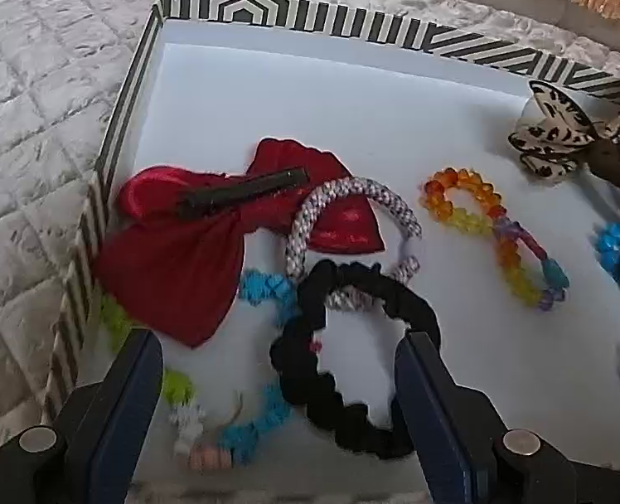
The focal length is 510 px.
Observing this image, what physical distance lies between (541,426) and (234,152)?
0.576ft

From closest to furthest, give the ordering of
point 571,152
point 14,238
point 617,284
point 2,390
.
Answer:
point 2,390
point 14,238
point 617,284
point 571,152

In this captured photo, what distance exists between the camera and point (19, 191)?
7.60 inches

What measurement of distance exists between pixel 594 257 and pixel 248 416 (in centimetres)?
18.8

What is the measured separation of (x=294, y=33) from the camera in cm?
25.6

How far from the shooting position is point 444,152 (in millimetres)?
249

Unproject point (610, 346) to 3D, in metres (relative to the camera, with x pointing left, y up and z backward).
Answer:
(-0.141, -0.046, -0.208)

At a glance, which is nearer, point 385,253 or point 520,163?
point 385,253

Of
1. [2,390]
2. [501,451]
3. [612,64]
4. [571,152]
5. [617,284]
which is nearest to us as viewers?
[501,451]

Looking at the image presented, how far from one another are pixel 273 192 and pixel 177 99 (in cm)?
8.3

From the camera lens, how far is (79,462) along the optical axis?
0.072 m

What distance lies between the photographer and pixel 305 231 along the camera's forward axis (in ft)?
0.609

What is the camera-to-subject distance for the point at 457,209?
0.223m

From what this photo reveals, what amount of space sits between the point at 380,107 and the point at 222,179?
10.8cm

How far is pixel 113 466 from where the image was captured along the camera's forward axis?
0.079m

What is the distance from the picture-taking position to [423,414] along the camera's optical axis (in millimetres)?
98

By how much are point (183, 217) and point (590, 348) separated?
0.183 meters

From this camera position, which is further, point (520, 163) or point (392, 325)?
point (520, 163)

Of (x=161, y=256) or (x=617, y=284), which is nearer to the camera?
(x=161, y=256)

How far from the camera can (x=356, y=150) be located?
0.780 feet

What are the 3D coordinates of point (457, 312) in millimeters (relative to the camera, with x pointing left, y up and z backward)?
(-60, -25, -201)

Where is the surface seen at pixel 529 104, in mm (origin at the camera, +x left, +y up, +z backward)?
(-123, 80, -259)

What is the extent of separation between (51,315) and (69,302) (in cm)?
3.9
